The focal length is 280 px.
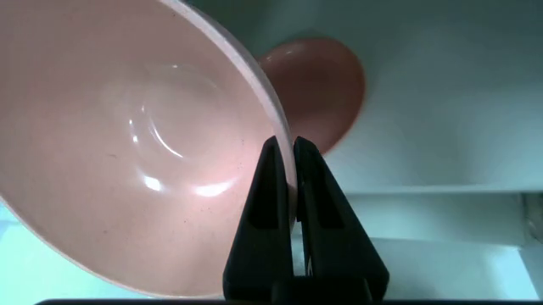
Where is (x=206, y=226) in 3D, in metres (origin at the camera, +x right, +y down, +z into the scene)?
(-0.039, 0.042, 0.161)

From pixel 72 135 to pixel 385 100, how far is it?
0.236 meters

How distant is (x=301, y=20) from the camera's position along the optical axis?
12.52 inches

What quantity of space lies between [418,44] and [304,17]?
0.134 m

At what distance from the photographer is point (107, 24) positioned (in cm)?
12.7

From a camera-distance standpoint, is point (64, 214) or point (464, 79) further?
point (464, 79)

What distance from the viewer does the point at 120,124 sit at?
0.538 feet

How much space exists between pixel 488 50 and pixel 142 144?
266mm

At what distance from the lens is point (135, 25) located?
0.418 feet

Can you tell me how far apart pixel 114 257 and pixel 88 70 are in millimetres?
103

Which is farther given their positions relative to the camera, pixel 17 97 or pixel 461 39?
pixel 461 39

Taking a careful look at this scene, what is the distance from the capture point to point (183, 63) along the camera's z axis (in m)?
0.142

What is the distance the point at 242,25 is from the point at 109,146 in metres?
0.266

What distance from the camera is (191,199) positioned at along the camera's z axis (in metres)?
0.172

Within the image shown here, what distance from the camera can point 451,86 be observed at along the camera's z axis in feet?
0.744

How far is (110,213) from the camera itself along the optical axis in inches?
6.34

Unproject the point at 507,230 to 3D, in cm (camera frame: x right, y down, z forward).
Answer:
(31.9, 10.2, 38.1)

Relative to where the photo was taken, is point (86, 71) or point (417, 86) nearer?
point (86, 71)

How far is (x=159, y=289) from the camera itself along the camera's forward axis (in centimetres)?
14.7

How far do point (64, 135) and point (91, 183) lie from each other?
3.0 cm

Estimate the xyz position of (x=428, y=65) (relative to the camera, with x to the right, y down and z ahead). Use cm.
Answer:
(13.0, -7.6, 23.3)
